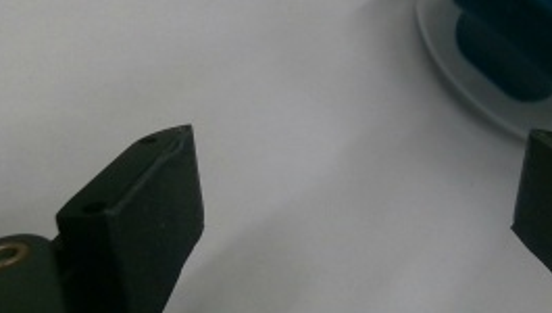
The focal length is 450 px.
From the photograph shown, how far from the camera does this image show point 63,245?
0.074 meters

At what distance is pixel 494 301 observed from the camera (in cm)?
14.0

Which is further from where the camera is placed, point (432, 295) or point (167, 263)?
point (432, 295)

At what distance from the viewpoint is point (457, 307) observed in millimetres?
137

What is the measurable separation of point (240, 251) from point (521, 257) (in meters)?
0.098

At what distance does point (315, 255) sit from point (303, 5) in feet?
0.368

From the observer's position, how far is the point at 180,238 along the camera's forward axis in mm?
94

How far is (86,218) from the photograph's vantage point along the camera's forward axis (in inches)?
2.83

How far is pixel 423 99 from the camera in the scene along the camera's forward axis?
0.180 m

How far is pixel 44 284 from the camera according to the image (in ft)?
0.214

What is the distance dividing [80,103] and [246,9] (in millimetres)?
76

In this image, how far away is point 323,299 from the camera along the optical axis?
0.434ft

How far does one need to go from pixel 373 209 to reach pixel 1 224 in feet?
0.358

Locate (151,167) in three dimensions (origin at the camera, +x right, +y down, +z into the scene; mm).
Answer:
(-22, 2, 85)

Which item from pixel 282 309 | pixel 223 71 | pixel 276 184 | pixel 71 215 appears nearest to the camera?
pixel 71 215

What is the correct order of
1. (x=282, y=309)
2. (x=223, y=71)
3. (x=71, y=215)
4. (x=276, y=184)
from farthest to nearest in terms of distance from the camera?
(x=223, y=71)
(x=276, y=184)
(x=282, y=309)
(x=71, y=215)

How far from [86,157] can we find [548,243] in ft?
0.421

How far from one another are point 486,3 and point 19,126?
0.146m

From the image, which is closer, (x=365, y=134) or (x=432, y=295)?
(x=432, y=295)

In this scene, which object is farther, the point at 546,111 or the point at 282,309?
the point at 546,111

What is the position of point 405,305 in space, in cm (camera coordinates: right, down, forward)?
(4.0, 4.6, 13.5)

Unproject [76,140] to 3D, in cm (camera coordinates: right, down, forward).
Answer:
(-6.1, -0.5, 14.6)

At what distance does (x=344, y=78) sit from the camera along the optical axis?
17.9 centimetres
